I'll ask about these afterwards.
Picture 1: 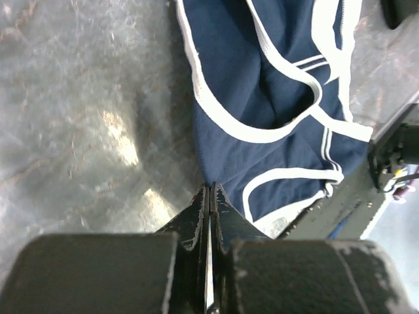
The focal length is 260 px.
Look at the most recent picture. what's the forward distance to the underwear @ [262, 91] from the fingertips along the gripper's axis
Close to 9.5 cm.
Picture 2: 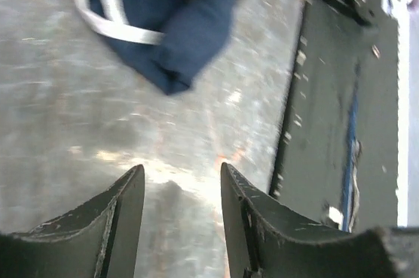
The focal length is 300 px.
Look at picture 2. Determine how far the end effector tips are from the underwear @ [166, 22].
Something like 9.9 cm.
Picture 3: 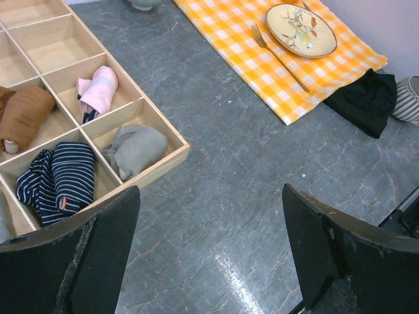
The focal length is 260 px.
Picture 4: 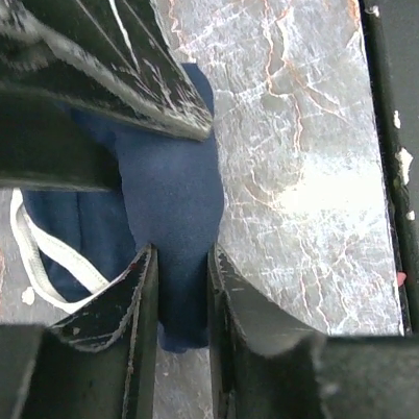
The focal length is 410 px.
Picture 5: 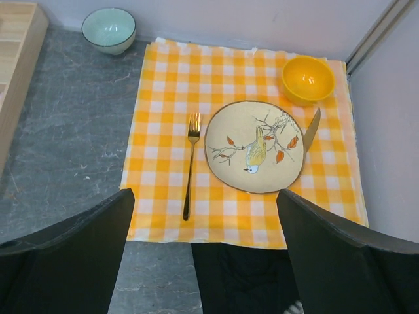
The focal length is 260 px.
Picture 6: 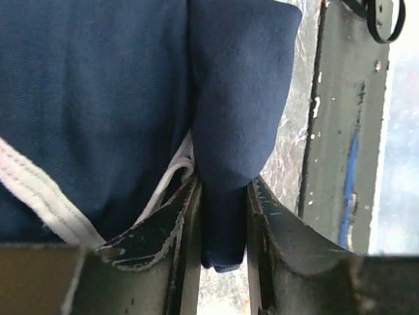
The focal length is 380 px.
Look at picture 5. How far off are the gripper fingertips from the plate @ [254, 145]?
37.1 cm from the fingertips.
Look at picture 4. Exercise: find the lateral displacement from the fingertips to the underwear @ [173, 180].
0.3 cm to the left or so.
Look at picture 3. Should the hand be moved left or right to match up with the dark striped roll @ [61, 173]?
Going by the photo, left.
